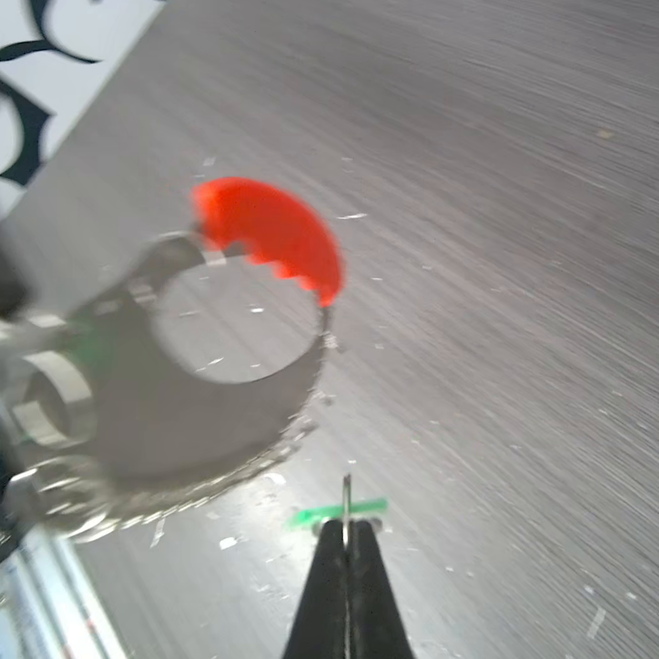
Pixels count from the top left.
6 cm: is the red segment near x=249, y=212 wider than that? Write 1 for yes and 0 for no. 0
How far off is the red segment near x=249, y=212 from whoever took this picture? ~14 cm.
